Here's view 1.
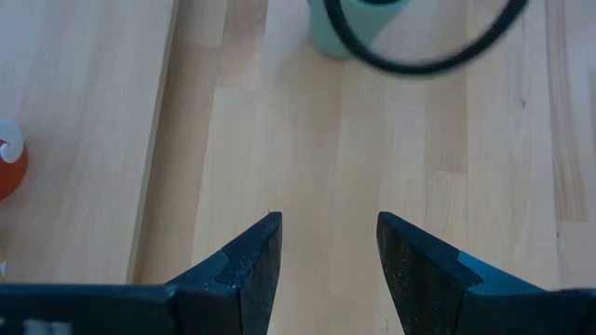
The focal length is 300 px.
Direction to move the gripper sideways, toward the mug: left.
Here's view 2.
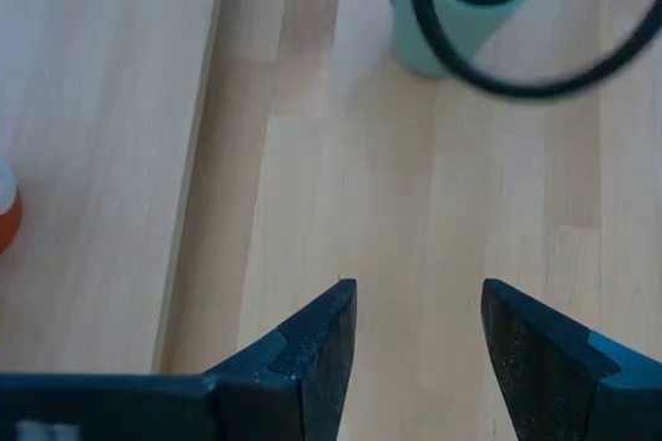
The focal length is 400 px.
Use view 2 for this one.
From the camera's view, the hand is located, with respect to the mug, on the right.
